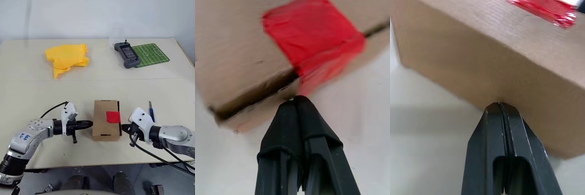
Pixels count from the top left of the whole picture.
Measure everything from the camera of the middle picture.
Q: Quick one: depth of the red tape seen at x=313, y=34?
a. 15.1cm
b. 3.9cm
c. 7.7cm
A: c
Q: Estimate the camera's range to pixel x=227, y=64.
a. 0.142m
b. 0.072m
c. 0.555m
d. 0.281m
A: b
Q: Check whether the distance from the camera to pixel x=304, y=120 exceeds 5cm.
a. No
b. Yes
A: b
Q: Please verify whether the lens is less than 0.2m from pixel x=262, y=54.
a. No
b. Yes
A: b
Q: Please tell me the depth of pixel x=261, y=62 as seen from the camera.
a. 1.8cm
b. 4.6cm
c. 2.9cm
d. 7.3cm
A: d
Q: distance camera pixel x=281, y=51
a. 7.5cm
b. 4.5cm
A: a
